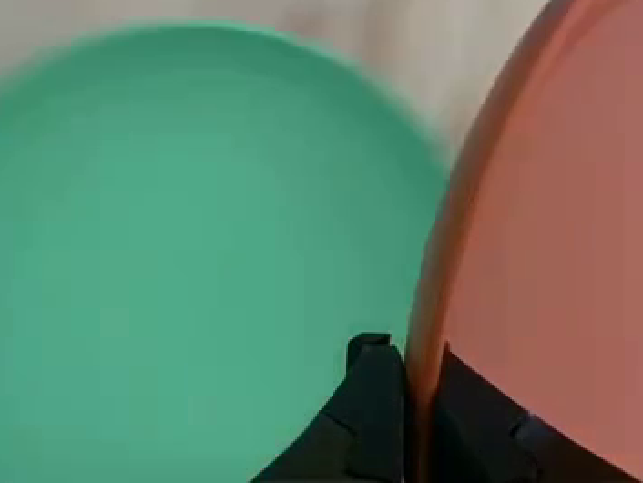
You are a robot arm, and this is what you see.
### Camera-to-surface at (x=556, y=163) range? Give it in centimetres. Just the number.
11.3

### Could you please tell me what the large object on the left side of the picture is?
It looks like a round green plate.

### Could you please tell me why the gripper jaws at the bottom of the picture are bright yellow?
The gripper jaws at the bottom are actually black or very dark, not bright yellow.

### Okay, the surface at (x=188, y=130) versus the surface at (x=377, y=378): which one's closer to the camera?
surface at (x=377, y=378)

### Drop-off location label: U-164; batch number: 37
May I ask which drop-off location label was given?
The drop-off location label is U-164.

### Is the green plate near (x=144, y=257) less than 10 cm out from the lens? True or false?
false

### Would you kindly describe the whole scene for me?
A round green plate lies on a pale surface, and a reddish-pink, plate-like object with a curved rim fills the right side of the view. The dark jaws of a gripper reach in from the bottom, on either side of the reddish object's rim.

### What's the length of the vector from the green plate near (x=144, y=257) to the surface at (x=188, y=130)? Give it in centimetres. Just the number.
6.0

